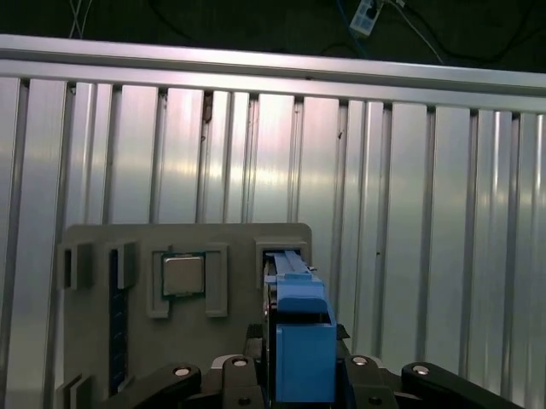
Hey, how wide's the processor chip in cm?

3.2cm

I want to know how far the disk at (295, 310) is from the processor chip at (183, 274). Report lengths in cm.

17.7cm

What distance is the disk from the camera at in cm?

11.8cm

